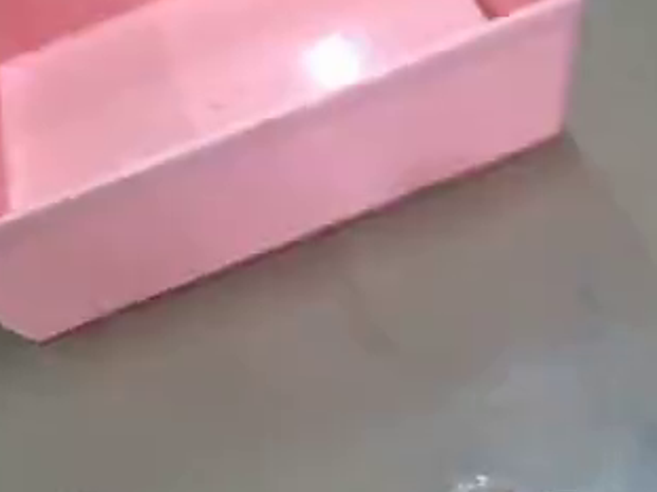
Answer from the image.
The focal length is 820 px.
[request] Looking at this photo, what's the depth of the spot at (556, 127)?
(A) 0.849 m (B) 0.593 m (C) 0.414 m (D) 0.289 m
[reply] C
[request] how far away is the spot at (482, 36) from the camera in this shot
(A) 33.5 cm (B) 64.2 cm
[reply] A
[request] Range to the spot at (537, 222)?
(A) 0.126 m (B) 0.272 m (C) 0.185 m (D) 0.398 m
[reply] D
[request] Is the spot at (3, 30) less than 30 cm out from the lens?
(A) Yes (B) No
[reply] B
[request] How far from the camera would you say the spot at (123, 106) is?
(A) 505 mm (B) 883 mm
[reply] A
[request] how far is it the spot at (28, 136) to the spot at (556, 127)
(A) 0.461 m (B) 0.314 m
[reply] B
